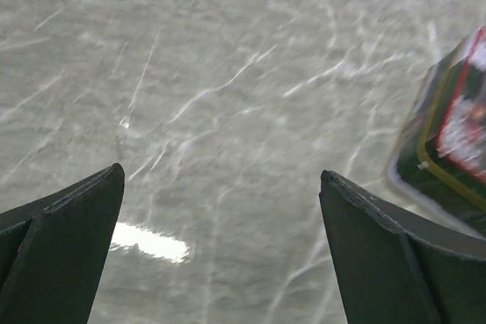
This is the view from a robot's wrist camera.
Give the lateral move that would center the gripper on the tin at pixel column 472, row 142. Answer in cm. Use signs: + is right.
17.3
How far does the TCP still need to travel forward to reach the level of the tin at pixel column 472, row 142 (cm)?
7.1
